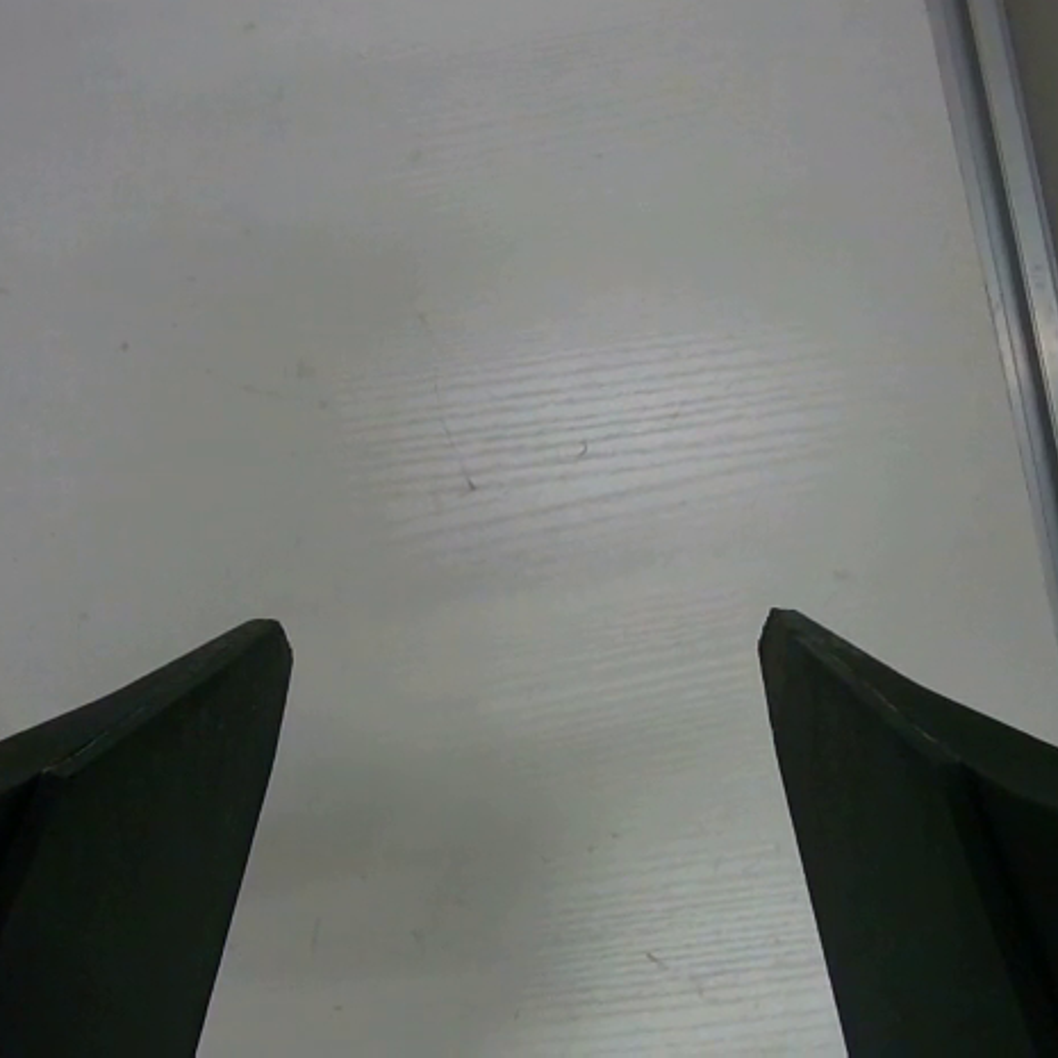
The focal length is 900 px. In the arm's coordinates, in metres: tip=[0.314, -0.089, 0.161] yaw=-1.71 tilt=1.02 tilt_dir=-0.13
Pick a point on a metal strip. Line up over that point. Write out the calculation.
Metal strip: at (968, 12)
Where the gripper would land: (547, 640)
Offset right in the picture: about 0.154 m
Offset up in the picture: about 0.221 m
Picture right, in the arm's axes = (cos(yaw), sin(yaw)) = (cos(-1.71), sin(-1.71)) = (-0.139, -0.990)
Picture up, in the arm's axes = (-sin(yaw), cos(yaw)) = (0.990, -0.139)
Move = offset right * picture right + offset up * picture up = 0.154 * (-0.139, -0.990) + 0.221 * (0.990, -0.139) = (0.197, -0.183) m
Goal = tip + move = (0.314, -0.089) + (0.197, -0.183) = (0.511, -0.272) m
Distance to move = sqrt(0.197^2 + (-0.183)^2) = 0.269 m
Lined up before moving (within 0.02 m)? 0.269 >= 0.02, so no
